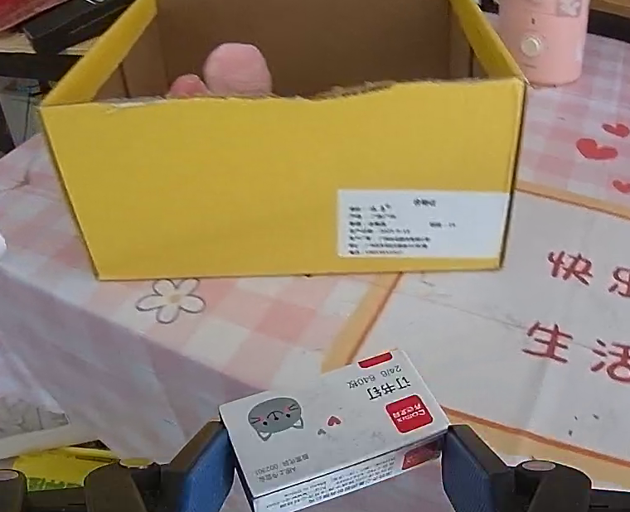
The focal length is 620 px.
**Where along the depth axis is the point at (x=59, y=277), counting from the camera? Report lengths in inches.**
about 14.0 inches

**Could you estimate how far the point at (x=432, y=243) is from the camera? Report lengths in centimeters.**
about 32.2 centimeters

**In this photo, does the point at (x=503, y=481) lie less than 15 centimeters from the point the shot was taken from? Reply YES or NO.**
YES

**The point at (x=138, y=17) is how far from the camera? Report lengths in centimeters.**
about 40.7 centimeters

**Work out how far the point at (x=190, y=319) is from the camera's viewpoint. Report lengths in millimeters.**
about 322 millimeters

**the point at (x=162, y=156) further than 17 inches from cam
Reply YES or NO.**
NO

